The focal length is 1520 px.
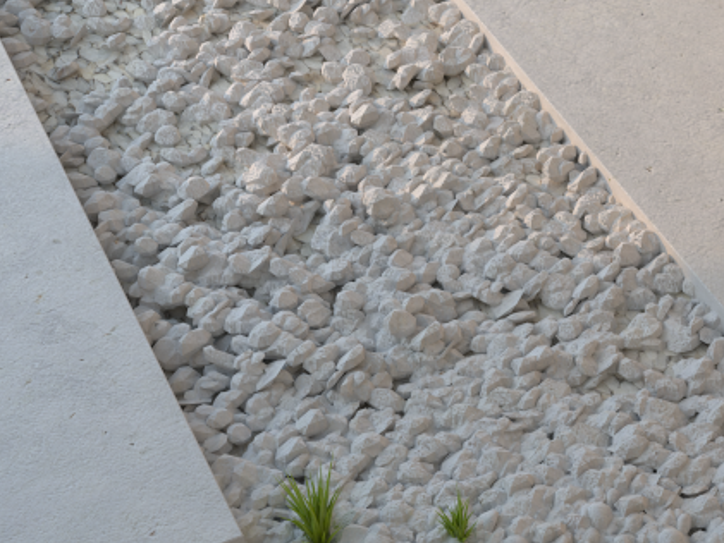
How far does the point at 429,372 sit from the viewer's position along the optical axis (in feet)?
7.60

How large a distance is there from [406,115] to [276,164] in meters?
0.26

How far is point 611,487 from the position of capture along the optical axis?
2120 mm

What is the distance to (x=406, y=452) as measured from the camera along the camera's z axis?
86.3 inches

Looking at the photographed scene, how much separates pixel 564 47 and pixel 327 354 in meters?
0.86

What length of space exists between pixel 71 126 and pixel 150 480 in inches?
37.3

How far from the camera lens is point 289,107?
2753 millimetres

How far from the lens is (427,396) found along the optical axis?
226 cm

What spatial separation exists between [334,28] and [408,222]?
1.97ft

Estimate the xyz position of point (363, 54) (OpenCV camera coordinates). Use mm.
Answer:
(4, -401, 2909)

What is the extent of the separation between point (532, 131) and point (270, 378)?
74 cm

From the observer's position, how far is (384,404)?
2268 mm

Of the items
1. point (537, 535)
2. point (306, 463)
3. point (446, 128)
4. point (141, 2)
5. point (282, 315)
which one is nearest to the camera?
point (537, 535)

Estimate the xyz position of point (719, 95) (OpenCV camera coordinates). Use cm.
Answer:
(63, -31, 270)

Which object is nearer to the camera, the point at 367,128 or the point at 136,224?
the point at 136,224

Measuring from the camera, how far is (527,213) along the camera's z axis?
2.55m

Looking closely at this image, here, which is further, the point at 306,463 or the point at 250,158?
the point at 250,158

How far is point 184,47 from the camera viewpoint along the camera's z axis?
9.67ft

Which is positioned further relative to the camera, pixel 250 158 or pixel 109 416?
pixel 250 158

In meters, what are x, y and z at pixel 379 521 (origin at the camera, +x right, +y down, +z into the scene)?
(0.02, 0.35, 2.10)

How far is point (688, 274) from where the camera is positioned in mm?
2410

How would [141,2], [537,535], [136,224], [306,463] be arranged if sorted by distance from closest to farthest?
[537,535]
[306,463]
[136,224]
[141,2]

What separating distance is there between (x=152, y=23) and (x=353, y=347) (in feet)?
3.33
